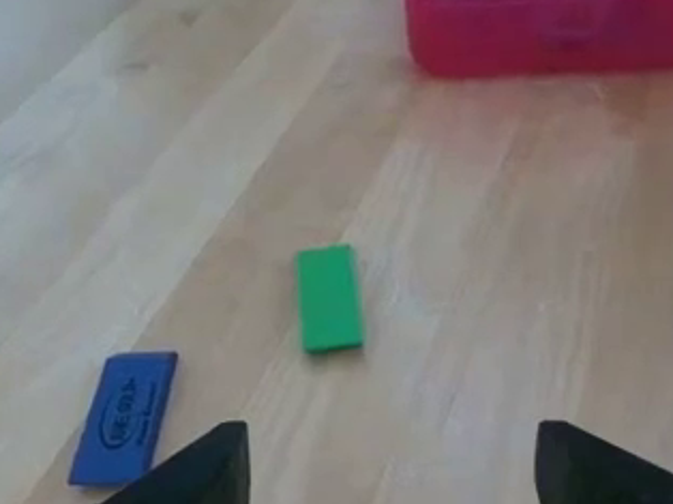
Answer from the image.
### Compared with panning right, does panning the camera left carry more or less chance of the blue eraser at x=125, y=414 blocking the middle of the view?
more

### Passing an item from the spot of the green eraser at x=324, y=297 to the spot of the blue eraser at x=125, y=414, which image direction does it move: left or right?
left

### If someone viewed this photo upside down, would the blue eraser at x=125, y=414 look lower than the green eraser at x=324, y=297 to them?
no

